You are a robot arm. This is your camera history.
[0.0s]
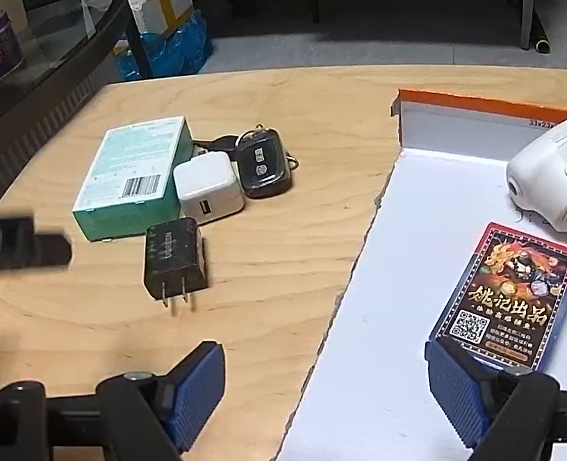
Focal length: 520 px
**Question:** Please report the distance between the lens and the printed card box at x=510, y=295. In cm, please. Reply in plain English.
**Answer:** The printed card box at x=510, y=295 sits 24.0 cm from the camera.

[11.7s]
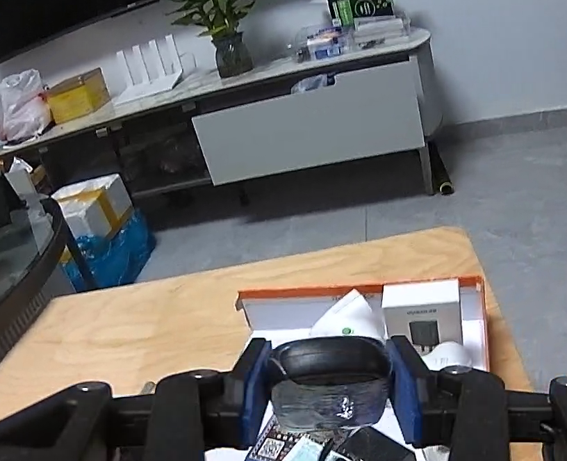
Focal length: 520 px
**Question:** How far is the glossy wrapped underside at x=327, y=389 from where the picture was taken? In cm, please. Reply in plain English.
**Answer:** The camera is separated from the glossy wrapped underside at x=327, y=389 by 11.9 cm.

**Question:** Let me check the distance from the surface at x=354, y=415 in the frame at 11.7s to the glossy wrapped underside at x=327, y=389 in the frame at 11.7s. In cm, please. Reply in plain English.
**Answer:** As the crow flies, the surface at x=354, y=415 in the frame at 11.7s to the glossy wrapped underside at x=327, y=389 in the frame at 11.7s is 1.0 cm.

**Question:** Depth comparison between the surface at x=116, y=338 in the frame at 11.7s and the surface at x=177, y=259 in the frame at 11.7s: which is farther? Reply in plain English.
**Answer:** Of the surface at x=116, y=338 in the frame at 11.7s and the surface at x=177, y=259 in the frame at 11.7s, the camera is farther from the surface at x=177, y=259 in the frame at 11.7s.

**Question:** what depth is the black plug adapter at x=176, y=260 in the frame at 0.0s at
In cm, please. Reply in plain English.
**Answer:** The camera sees the black plug adapter at x=176, y=260 in the frame at 0.0s at a depth of 30.1 cm.

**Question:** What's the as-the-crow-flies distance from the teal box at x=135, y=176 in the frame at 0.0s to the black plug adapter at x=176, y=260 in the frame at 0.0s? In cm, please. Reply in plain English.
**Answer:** The straight-line distance between the teal box at x=135, y=176 in the frame at 0.0s and the black plug adapter at x=176, y=260 in the frame at 0.0s is 8.4 cm.

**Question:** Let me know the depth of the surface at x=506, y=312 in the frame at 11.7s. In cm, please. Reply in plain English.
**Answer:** The surface at x=506, y=312 in the frame at 11.7s appears at a camera distance of 97.3 cm.

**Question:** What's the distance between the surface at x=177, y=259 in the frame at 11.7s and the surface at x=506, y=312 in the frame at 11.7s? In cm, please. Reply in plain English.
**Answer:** The actual distance between the surface at x=177, y=259 in the frame at 11.7s and the surface at x=506, y=312 in the frame at 11.7s is close to 95.8 cm.

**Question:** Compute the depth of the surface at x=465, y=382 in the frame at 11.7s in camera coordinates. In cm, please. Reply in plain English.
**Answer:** From where the picture was taken, the surface at x=465, y=382 in the frame at 11.7s is about 9.1 cm away.

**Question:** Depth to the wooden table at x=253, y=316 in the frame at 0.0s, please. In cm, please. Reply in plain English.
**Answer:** The z-distance from the camera to the wooden table at x=253, y=316 in the frame at 0.0s is 28.9 cm.

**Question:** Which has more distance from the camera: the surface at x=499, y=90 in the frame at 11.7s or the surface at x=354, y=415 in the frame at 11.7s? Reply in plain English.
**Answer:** From the camera's viewpoint, the farther of the surface at x=354, y=415 in the frame at 11.7s and the surface at x=499, y=90 in the frame at 11.7s is the surface at x=499, y=90 in the frame at 11.7s.

